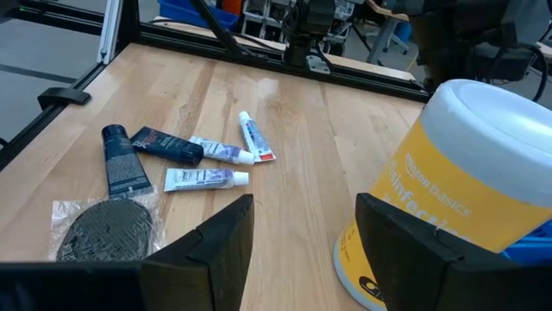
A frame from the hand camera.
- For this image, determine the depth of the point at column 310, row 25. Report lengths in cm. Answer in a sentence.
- Along the camera's viewing axis, the point at column 310, row 25 is 56.3cm out.
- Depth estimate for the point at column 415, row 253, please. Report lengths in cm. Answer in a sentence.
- The camera is separated from the point at column 415, row 253 by 6.8cm.
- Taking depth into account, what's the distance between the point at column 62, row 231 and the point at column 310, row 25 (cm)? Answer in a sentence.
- Taking depth into account, the point at column 62, row 231 and the point at column 310, row 25 are 52.7cm apart.
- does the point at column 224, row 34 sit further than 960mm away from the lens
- no
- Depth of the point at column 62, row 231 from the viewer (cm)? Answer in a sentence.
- In this image, the depth of the point at column 62, row 231 is roughly 26.8cm.
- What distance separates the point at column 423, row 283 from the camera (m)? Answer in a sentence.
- The point at column 423, row 283 is at a depth of 0.065m.
